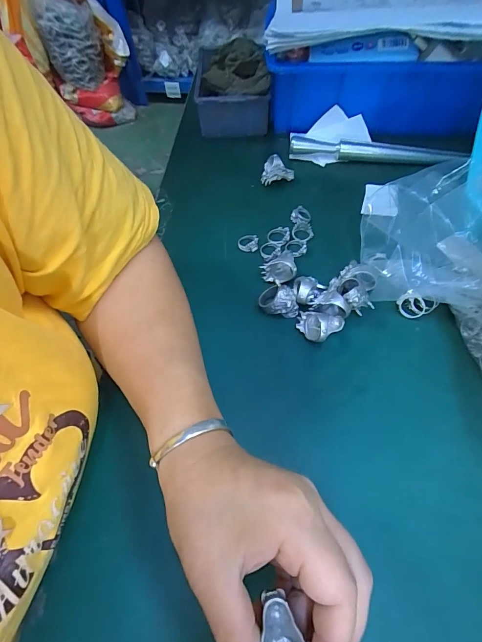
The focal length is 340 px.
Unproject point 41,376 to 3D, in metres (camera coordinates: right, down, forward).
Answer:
(-0.107, 0.030, 0.179)

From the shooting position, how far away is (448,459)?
0.820ft

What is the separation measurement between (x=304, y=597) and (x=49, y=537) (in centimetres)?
14.6

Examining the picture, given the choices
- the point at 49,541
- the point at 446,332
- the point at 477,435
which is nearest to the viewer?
the point at 49,541

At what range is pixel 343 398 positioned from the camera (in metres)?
0.274

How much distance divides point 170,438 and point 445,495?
0.201 metres

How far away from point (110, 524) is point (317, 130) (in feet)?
1.561

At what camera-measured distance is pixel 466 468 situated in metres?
0.245

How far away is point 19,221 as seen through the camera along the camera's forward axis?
0.158 m

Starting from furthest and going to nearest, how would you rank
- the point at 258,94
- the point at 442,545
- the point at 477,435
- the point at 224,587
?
the point at 258,94
the point at 477,435
the point at 442,545
the point at 224,587

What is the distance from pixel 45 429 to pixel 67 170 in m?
0.138

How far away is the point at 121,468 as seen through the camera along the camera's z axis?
25.3 centimetres

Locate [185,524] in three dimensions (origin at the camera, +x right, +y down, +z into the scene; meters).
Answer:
(-0.027, 0.098, 0.162)

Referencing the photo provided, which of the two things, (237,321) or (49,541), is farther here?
(237,321)

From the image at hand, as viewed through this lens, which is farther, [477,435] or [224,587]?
[477,435]

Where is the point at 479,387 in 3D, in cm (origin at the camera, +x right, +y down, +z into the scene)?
(19.6, 5.5, 27.5)

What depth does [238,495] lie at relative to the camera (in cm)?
15.9

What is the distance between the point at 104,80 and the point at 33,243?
2711 millimetres

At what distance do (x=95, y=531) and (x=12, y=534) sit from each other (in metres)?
0.065

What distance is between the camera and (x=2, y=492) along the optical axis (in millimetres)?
174

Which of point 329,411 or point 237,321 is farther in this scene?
point 237,321

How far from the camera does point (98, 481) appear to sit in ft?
0.823

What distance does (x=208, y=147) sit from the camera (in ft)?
1.471
